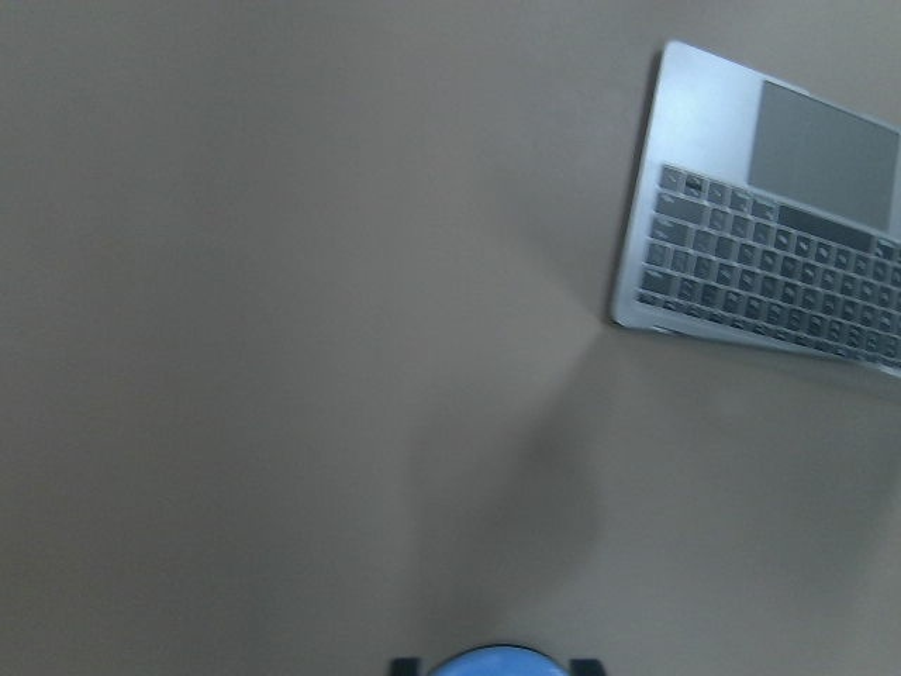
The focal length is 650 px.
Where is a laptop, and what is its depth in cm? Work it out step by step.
Position in the image: (762, 242)
Opposite edges: (754, 345), (797, 88)
Apparent span = √((797 - 754)² + (345 - 88)²) = 261 px
True span ≈ 20.1 cm
Depth = focal length · true span / apparent span = 650 · 20.1 / 261 = 50.1 cm
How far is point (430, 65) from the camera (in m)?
0.426
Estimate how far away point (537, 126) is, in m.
0.445
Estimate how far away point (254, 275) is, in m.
0.390
